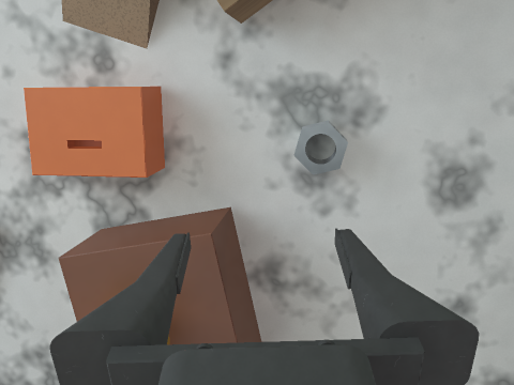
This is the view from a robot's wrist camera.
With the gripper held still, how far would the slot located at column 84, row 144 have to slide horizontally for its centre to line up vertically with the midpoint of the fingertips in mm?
108
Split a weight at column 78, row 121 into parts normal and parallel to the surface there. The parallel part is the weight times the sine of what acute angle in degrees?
0
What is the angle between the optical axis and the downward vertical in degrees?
17
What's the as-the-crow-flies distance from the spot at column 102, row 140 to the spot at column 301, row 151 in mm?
107
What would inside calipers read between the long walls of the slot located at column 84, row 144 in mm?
5
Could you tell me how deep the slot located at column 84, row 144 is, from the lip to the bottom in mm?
7
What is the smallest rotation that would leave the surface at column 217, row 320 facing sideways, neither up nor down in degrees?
90
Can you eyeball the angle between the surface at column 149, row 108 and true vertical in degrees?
0
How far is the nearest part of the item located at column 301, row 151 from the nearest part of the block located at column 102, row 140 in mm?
78
